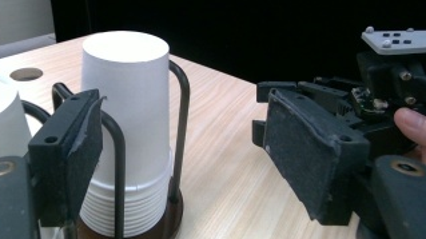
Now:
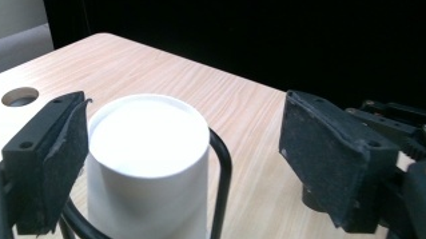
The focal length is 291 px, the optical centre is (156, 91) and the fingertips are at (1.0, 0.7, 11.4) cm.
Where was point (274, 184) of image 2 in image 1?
[240, 149]
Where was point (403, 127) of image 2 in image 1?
[339, 92]
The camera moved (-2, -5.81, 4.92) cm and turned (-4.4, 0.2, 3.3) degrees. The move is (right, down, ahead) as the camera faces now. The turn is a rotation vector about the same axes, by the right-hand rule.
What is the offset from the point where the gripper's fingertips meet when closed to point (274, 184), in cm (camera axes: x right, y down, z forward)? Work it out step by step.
Match in image 1: (240, 149)
Lens distortion: small
Corrected for the turn = (240, 149) rotated by (4.4, -0.2, -3.3) degrees = (240, 121)
Parallax in y = 121 - 184 = -63 px
Pixels from centre = 121 - 91 = 30 px
Depth = (focal length × move down - pixels from centre × move ahead) / parallax = (291 × (-5.81) - 30 × 4.92) / (-63) = (-1690.71 - 147.6) / (-63) = -1838.31 / (-63) = 29.2 cm
Right of the camera ≈ 11.9 cm
Down from the camera ≈ 9.5 cm
From the fingertips = (right, down, depth) - fingertips = (11.9, 9.5, 29.2) - (1.0, 0.7, 11.4) = (10.9, 8.8, 17.8) cm
Is that point where the fingertips would close? no
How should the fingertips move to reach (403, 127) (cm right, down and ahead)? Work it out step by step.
Match in image 1: (339, 92)
Lens distortion: small
Corrected for the turn = (339, 92) rotated by (4.4, -0.2, -3.3) degrees = (337, 59)
Parallax in y = 59 - 127 = -68 px
Pixels from centre = 59 - 91 = -32 px
Depth = (focal length × move down - pixels from centre × move ahead) / parallax = (291 × (-5.81) - (-32) × 4.92) / (-68) = (-1690.71 - (-157.44)) / (-68) = -1533.27 / (-68) = 22.5 cm
Right of the camera ≈ 19.4 cm
Down from the camera ≈ 2.9 cm
From the fingertips = (right, down, depth) - fingertips = (19.4, 2.9, 22.5) - (1.0, 0.7, 11.4) = (18.4, 2.2, 11.1) cm
Is that point where the fingertips would close? no
